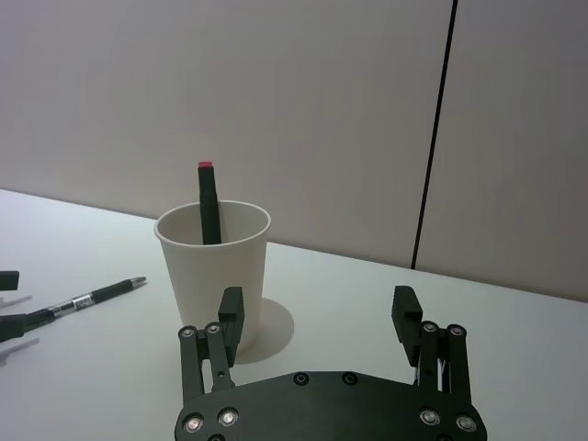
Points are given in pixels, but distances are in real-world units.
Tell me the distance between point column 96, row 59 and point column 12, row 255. 28.3 cm.
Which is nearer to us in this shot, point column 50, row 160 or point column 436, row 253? Point column 436, row 253.
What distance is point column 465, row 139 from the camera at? 36.6 cm.
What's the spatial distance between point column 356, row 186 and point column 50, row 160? 52.3 cm.
